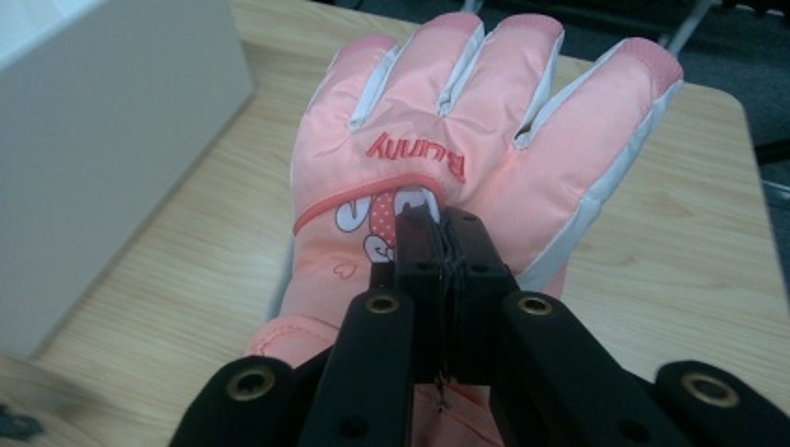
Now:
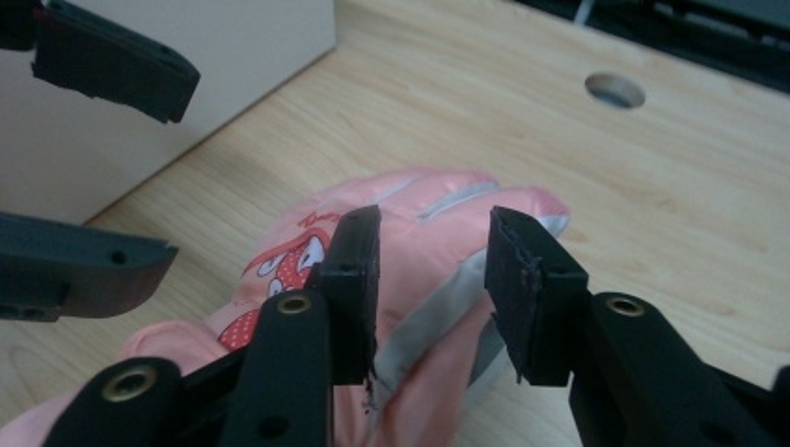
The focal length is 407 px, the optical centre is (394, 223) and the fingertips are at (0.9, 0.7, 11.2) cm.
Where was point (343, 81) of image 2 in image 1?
[269, 123]
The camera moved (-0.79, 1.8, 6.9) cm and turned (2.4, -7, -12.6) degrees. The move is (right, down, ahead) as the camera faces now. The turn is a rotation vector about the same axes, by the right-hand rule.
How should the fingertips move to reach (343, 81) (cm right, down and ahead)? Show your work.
Match in image 1: (269, 123)
Lens distortion: small
Without the rotation = (269, 123) rotated by (-2.4, 7, 12.6) degrees = (344, 125)
Shift in y = 125 - 81 = 44 px
Pixels from centre = 125 - 223 = -98 px
Depth = (focal length × move down - pixels from centre × move ahead) / shift = (407 × 1.8 - (-98) × 6.9) / 44 = (732.6 - (-676.2)) / 44 = 1408.8 / 44 = 32.0 cm
Right of the camera = (x - centre x) × depth / focal length = (343 - 394) × 32.0 / 407 = -4.0 cm
Down from the camera = (y - centre y) × depth / focal length = (81 - 223) × 32.0 / 407 = -11.2 cm
From the fingertips = (right, down, depth) - fingertips = (-4.0, -11.2, 32.0) - (0.9, 0.7, 11.2) = (-4.9, -11.9, 20.8) cm
Between the fingers? no
